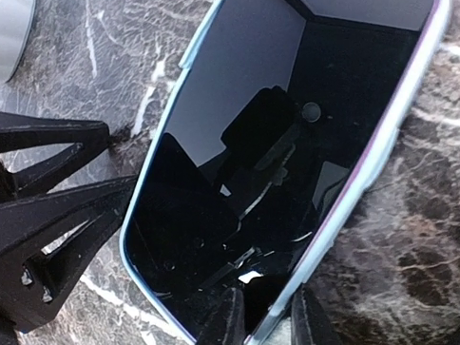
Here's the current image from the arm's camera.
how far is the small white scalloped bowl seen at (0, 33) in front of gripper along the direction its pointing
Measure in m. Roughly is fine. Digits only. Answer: 0.17
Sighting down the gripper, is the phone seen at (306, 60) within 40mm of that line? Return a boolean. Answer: False
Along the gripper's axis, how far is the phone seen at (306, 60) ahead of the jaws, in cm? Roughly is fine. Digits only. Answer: 3
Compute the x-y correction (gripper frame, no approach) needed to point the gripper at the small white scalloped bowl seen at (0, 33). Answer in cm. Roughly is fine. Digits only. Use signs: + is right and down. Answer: (-24, -8)
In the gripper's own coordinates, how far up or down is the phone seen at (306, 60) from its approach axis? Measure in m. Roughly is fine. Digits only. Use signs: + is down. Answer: -0.07
